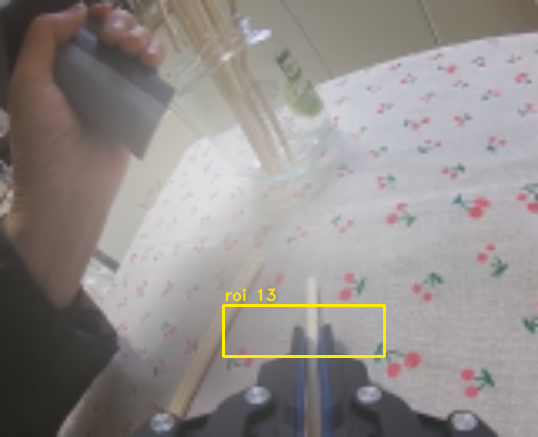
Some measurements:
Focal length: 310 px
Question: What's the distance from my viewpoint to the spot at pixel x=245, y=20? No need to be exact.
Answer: ~165 mm

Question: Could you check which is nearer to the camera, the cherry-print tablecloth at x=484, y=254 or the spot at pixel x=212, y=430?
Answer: the spot at pixel x=212, y=430

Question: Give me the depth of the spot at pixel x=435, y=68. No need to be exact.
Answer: ~207 mm

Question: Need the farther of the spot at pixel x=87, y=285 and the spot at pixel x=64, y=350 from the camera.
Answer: the spot at pixel x=87, y=285

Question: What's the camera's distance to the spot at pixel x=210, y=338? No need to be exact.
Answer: ~160 mm

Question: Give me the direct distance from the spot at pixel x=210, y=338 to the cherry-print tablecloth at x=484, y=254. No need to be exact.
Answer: ~146 mm

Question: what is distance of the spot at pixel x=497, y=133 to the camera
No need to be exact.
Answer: ~131 mm

